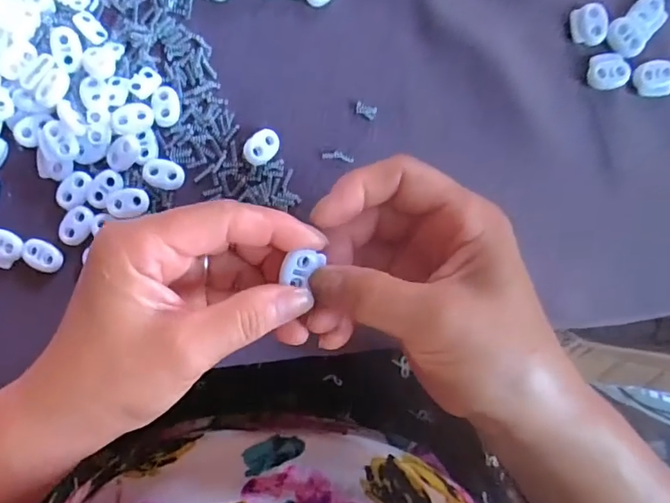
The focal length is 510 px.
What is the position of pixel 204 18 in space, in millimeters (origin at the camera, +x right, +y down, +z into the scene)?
(-75, -131, 291)

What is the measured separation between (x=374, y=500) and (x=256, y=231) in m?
0.151

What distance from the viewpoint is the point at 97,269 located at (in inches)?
7.42

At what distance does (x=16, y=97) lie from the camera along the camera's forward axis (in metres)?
0.268

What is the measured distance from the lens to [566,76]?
31.2 centimetres

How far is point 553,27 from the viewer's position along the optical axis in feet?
1.031

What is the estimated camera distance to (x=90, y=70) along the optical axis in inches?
10.73

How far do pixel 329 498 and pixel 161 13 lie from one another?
0.274 meters

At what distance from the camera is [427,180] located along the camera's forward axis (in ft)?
0.712

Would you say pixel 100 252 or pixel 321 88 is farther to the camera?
pixel 321 88

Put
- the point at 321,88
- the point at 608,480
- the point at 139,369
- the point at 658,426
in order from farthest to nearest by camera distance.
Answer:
the point at 658,426 → the point at 321,88 → the point at 608,480 → the point at 139,369

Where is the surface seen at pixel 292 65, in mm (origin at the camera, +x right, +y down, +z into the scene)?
(-25, -104, 292)

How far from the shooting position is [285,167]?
0.287m

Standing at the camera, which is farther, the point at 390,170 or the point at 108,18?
the point at 108,18

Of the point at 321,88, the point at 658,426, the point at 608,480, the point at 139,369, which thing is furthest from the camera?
the point at 658,426

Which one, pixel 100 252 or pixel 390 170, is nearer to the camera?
pixel 100 252

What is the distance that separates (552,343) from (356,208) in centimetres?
9.7

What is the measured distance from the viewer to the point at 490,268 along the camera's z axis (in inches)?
8.20

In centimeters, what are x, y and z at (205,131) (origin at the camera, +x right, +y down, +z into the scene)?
(-7.4, -6.7, 28.5)

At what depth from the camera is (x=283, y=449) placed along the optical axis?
27.5 centimetres

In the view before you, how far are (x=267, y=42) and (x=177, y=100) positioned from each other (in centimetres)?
6.1

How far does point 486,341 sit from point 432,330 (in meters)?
0.020

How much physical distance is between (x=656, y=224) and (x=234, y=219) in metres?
0.272
